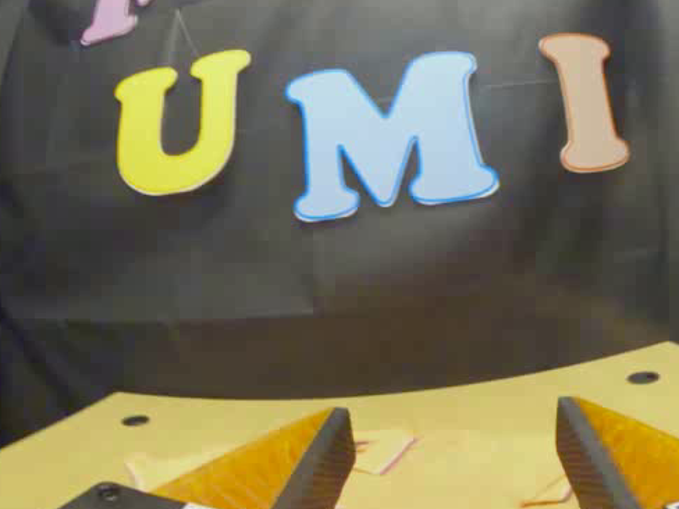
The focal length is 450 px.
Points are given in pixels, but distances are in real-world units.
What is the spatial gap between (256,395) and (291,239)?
0.818ft

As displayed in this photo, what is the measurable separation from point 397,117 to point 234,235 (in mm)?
278

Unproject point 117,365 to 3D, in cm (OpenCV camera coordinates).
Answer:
(-36.4, 20.5, 63.4)

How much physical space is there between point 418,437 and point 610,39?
649mm

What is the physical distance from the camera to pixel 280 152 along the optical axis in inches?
22.79

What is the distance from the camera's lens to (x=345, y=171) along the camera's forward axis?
565 mm

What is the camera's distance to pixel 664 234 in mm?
483

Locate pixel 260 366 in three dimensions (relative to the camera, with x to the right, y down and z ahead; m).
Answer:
(-0.111, 0.171, 0.583)

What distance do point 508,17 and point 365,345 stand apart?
0.55m

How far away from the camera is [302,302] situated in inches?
22.37

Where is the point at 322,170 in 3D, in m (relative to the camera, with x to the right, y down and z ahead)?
(-0.025, -0.122, 0.565)

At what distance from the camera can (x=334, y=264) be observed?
1.837 ft

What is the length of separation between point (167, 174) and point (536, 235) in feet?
1.68

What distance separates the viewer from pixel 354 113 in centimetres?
55.4

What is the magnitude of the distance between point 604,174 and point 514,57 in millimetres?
223

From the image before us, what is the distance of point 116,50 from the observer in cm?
62.8

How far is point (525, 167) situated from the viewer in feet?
1.69

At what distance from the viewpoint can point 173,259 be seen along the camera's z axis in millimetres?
606
